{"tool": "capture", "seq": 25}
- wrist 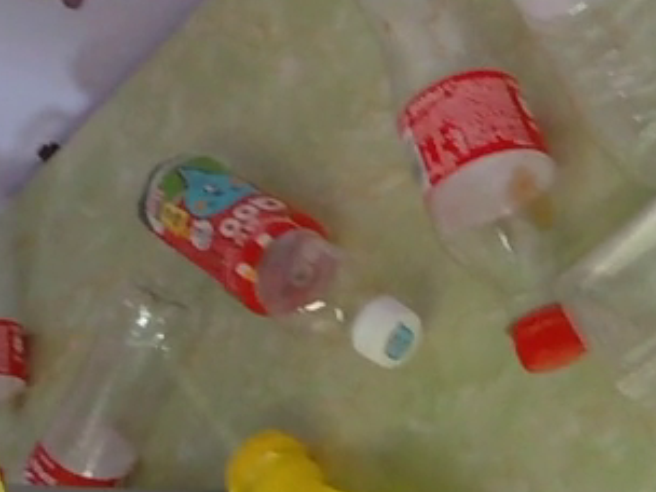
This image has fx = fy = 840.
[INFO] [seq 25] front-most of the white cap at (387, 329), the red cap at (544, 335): The red cap.
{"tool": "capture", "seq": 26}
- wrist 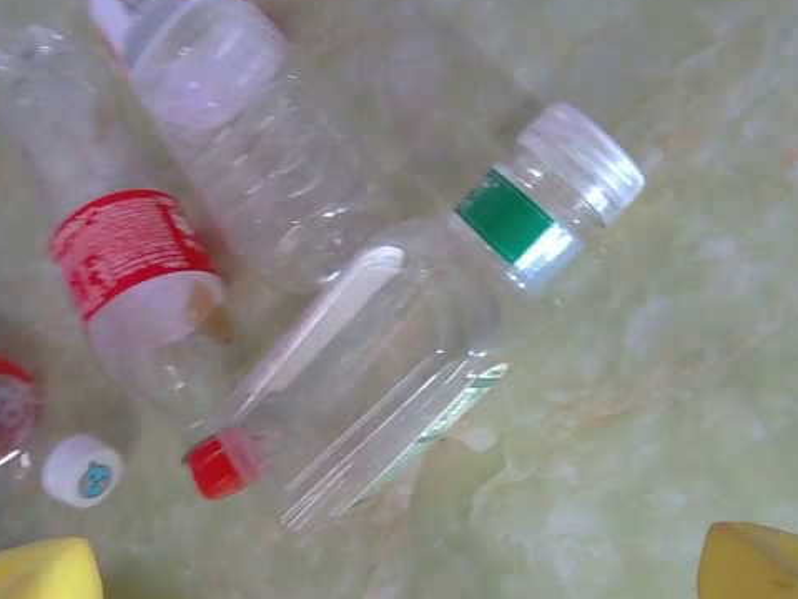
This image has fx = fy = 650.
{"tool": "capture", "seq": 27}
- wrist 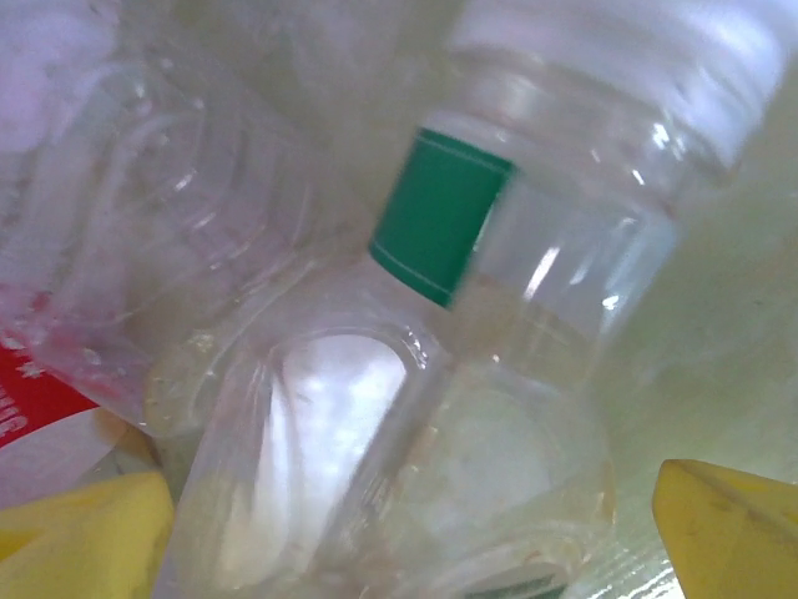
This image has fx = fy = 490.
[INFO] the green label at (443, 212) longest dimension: 1.3 inches.
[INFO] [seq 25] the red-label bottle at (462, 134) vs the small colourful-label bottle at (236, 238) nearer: The red-label bottle.
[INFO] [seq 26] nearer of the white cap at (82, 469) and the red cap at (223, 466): The red cap.
